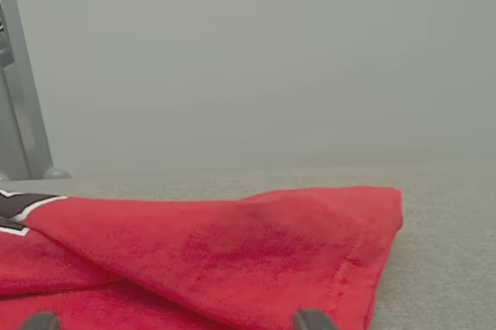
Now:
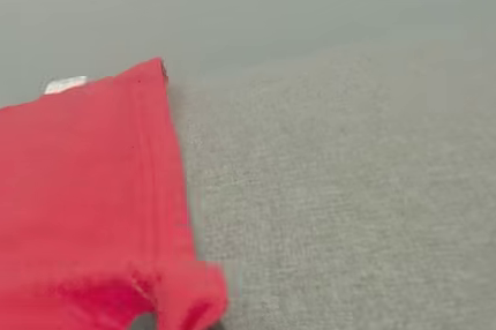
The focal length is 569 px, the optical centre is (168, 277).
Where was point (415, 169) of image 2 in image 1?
[467, 241]
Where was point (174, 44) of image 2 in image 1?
[231, 145]
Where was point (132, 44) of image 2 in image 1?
[195, 139]
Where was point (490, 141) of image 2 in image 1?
out of view
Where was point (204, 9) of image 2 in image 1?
[261, 122]
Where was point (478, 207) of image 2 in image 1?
out of view
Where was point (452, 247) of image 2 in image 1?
out of view
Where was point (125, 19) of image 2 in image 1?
[194, 118]
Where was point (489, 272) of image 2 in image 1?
out of view
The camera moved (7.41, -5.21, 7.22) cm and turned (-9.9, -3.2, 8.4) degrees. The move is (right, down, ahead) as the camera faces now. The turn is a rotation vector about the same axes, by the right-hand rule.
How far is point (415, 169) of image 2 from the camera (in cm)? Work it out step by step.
Match in image 1: (467, 241)
Lens distortion: small
Without the rotation = (467, 241) rotated by (9.9, 3.2, -8.4) degrees = (503, 88)
Shift in x = 503 - 415 = 88 px
Pixels from centre = 503 - 168 = 335 px
Depth = (focal length * move right - pixels from centre * move ahead) / shift = (569 * 7.41 - 335 * 7.22) / 88 = (4216.29 - 2418.7) / 88 = 1797.59 / 88 = 20.4 cm
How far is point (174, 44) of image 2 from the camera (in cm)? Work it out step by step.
Match in image 1: (231, 145)
Lens distortion: small
Without the rotation = (231, 145) rotated by (9.9, 3.2, -8.4) degrees = (239, 24)
Shift in x = 239 - 174 = 65 px
Pixels from centre = 239 - 168 = 71 px
Depth = (focal length * move right - pixels from centre * move ahead) / shift = (569 * 7.41 - 71 * 7.22) / 65 = (4216.29 - 512.62) / 65 = 3703.67 / 65 = 57.0 cm
